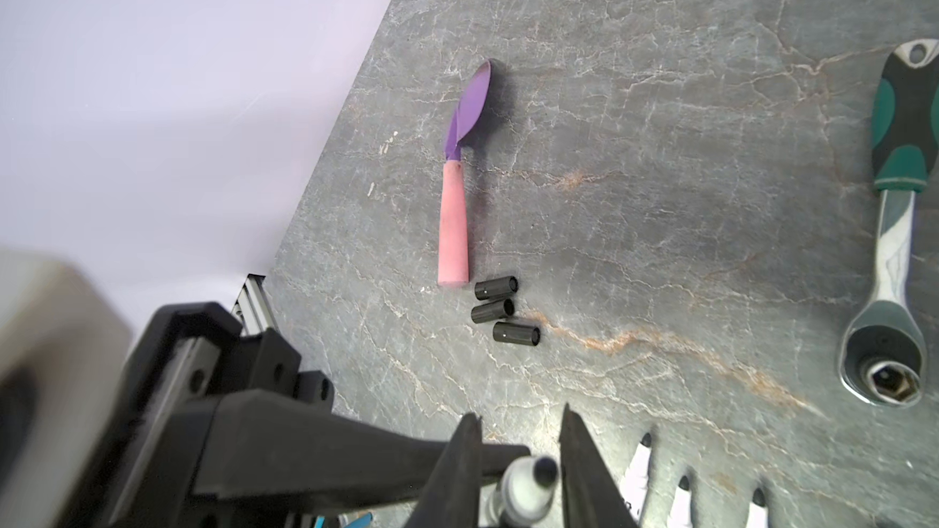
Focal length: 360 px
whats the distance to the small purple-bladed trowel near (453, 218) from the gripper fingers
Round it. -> 22 cm.
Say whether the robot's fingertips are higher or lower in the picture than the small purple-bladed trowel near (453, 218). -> Lower.
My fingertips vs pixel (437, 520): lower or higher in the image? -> Higher.
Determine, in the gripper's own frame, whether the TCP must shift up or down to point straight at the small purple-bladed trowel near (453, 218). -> Down.
